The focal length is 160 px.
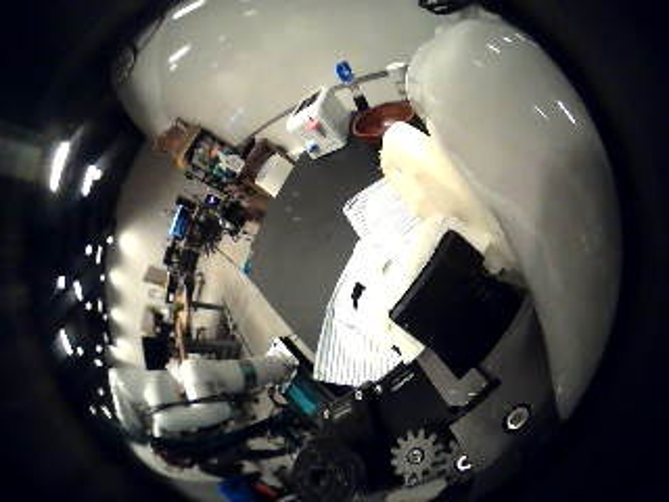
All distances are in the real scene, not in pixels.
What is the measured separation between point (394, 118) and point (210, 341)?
2.383 m

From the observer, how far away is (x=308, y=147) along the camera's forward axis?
0.535m

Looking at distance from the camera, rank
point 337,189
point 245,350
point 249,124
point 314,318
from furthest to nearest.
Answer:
point 245,350 → point 249,124 → point 337,189 → point 314,318

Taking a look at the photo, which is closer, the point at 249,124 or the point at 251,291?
the point at 249,124

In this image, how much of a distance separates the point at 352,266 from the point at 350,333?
0.142 m

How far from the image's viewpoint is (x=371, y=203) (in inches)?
14.66

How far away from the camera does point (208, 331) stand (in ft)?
7.751

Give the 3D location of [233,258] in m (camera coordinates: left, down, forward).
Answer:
(1.802, 0.196, 2.559)

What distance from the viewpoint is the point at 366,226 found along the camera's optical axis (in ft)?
1.184

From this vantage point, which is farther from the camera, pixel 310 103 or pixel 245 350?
pixel 245 350

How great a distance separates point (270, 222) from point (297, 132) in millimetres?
366

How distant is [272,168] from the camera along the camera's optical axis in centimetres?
99.4

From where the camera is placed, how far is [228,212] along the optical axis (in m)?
2.910

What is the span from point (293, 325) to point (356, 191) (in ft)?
1.336

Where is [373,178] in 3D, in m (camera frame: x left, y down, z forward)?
(-0.109, -0.188, 0.408)

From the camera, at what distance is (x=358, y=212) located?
0.381 m

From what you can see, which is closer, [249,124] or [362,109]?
[362,109]

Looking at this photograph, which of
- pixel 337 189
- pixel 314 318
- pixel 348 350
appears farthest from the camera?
pixel 337 189

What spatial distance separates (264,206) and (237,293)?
1493 mm

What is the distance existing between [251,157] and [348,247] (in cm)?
119.5

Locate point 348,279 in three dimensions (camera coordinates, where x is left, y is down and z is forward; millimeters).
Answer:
(-33, 70, 346)

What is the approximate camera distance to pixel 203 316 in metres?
2.647

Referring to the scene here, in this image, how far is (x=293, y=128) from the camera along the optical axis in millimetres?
462
